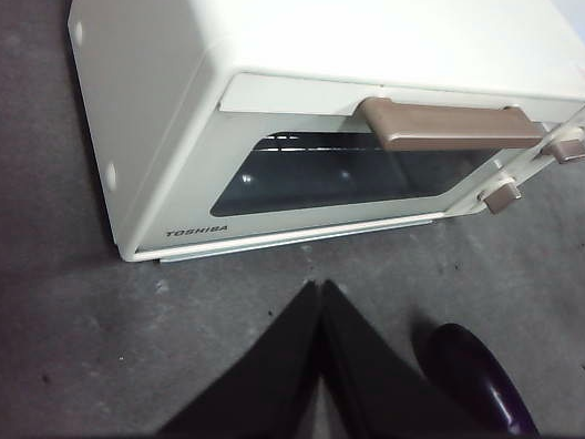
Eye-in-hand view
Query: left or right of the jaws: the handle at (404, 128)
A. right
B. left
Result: A
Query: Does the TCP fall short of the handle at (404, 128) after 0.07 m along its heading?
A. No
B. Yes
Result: B
